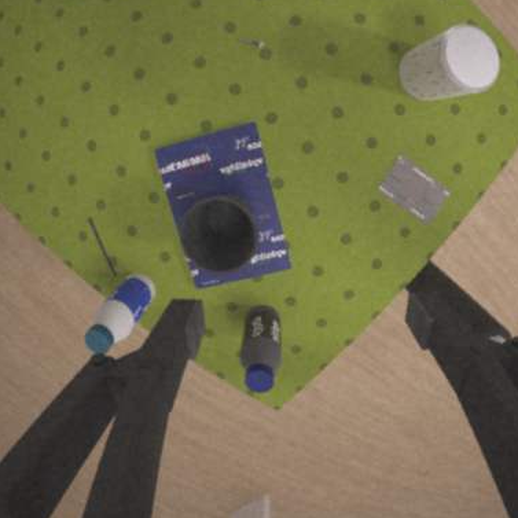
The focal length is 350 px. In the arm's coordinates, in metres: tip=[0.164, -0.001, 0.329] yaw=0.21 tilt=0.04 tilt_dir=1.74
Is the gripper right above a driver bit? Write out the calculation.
Driver bit: at (102, 246)
Where the gripper would land: (286, 189)
Offset right in the image ≈ -0.242 m
Offset up in the image ≈ -0.068 m
Image right, in the arm's axes = (cos(yaw), sin(yaw)) = (cos(0.21), sin(0.21)) = (0.978, 0.208)
Image up, in the arm's axes = (-sin(yaw), cos(yaw)) = (-0.208, 0.978)
Move = offset right * image right + offset up * image up = -0.242 * (0.978, 0.208) + (-0.068) * (-0.208, 0.978) = (-0.223, -0.117) m
New position = tip + move = (0.164, -0.001) + (-0.223, -0.117) = (-0.059, -0.118) m
Length of the move = sqrt((-0.223)^2 + (-0.117)^2) = 0.252 m
Lined up (within 0.02 m)? 0.252 >= 0.02, so no
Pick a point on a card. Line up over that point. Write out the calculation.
Card: at (414, 190)
Where the gripper would land: (286, 189)
Offset right in the image ≈ 0.158 m
Offset up in the image ≈ -0.001 m
Image right, in the arm's axes = (cos(yaw), sin(yaw)) = (cos(0.21), sin(0.21)) = (0.978, 0.208)
Image up, in the arm's axes = (-sin(yaw), cos(yaw)) = (-0.208, 0.978)
Move = offset right * image right + offset up * image up = 0.158 * (0.978, 0.208) + (-0.001) * (-0.208, 0.978) = (0.155, 0.032) m
New position = tip + move = (0.164, -0.001) + (0.155, 0.032) = (0.319, 0.031) m
Length of the move = sqrt(0.155^2 + 0.032^2) = 0.158 m
Lined up already (within 0.02 m)? 0.158 >= 0.02, so no
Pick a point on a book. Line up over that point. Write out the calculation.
Book: at (226, 173)
Where the gripper would land: (286, 189)
Offset right in the image ≈ -0.069 m
Offset up in the image ≈ 0.021 m
Image right, in the arm's axes = (cos(yaw), sin(yaw)) = (cos(0.21), sin(0.21)) = (0.978, 0.208)
Image up, in the arm's axes = (-sin(yaw), cos(yaw)) = (-0.208, 0.978)
Move = offset right * image right + offset up * image up = -0.069 * (0.978, 0.208) + 0.021 * (-0.208, 0.978) = (-0.072, 0.006) m
New position = tip + move = (0.164, -0.001) + (-0.072, 0.006) = (0.092, 0.005) m
Length of the move = sqrt((-0.072)^2 + 0.006^2) = 0.072 m
Lined up already (within 0.02 m)? 0.072 >= 0.02, so no
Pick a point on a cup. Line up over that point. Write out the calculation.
Cup: at (219, 234)
Where the gripper would land: (286, 189)
Offset right in the image ≈ -0.080 m
Offset up in the image ≈ -0.049 m
Image right, in the arm's axes = (cos(yaw), sin(yaw)) = (cos(0.21), sin(0.21)) = (0.978, 0.208)
Image up, in the arm's axes = (-sin(yaw), cos(yaw)) = (-0.208, 0.978)
Move = offset right * image right + offset up * image up = -0.080 * (0.978, 0.208) + (-0.049) * (-0.208, 0.978) = (-0.068, -0.065) m
New position = tip + move = (0.164, -0.001) + (-0.068, -0.065) = (0.096, -0.066) m
Length of the move = sqrt((-0.068)^2 + (-0.065)^2) = 0.094 m
Lined up already (within 0.02 m)? 0.094 >= 0.02, so no
